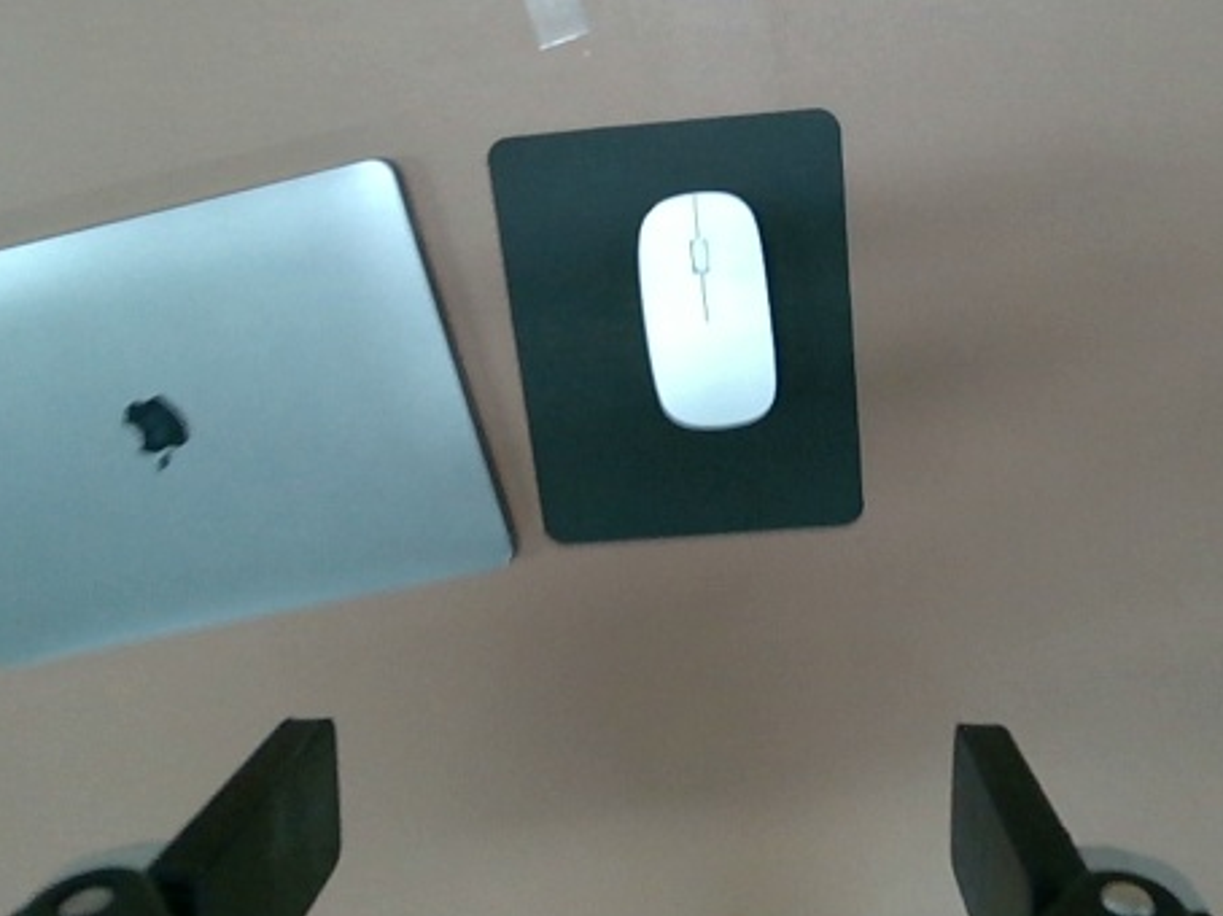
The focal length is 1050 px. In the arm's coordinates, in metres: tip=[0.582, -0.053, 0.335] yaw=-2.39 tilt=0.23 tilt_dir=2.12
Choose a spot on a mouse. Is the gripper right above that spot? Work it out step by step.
Mouse: pixel (701, 254)
Spot straight below the gripper: (724, 266)
Error right in the picture ≈ -0.010 m
Error up in the picture ≈ 0.007 m
Picture right, in the arm's axes = (cos(yaw), sin(yaw)) = (cos(-2.39), sin(-2.39)) = (-0.731, -0.683)
Picture up, in the arm's axes = (-sin(yaw), cos(yaw)) = (0.683, -0.731)
Move = error right * picture right + error up * picture up = -0.010 * (-0.731, -0.683) + 0.007 * (0.683, -0.731) = (0.012, 0.002) m
New position = tip + move = (0.582, -0.053) + (0.012, 0.002) = (0.594, -0.051) m
Length of the move = sqrt(0.012^2 + 0.002^2) = 0.012 m
Lined up (within 0.02 m)? 0.012 < 0.02, so yes
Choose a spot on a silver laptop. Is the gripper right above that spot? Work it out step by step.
Silver laptop: pixel (187, 416)
Spot straight below the gripper: (724, 266)
Error right in the picture ≈ -0.267 m
Error up in the picture ≈ -0.073 m
Picture right, in the arm's axes = (cos(yaw), sin(yaw)) = (cos(-2.39), sin(-2.39)) = (-0.731, -0.683)
Picture up, in the arm's axes = (-sin(yaw), cos(yaw)) = (0.683, -0.731)
Move = error right * picture right + error up * picture up = -0.267 * (-0.731, -0.683) + (-0.073) * (0.683, -0.731) = (0.145, 0.236) m
New position = tip + move = (0.582, -0.053) + (0.145, 0.236) = (0.727, 0.183) m
Length of the move = sqrt(0.145^2 + 0.236^2) = 0.277 m
Lined up (within 0.02 m)? 0.277 >= 0.02, so no
